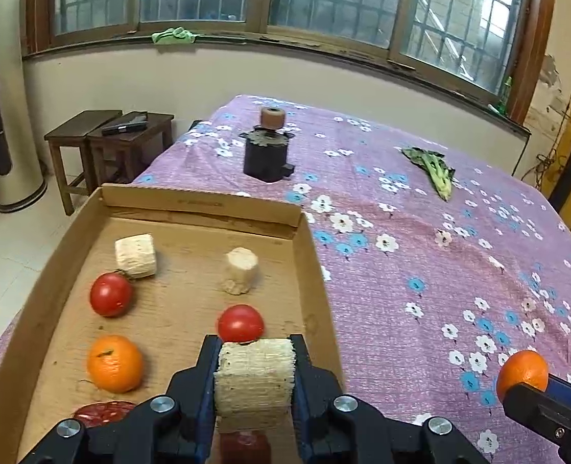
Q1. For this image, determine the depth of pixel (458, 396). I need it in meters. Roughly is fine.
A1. 0.2 meters.

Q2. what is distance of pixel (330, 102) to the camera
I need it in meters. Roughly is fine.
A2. 1.3 meters.

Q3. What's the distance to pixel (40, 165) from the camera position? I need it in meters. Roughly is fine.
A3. 1.6 meters.

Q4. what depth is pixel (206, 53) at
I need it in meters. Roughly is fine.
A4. 1.2 meters.

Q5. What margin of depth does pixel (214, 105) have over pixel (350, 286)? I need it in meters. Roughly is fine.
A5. 1.1 meters.

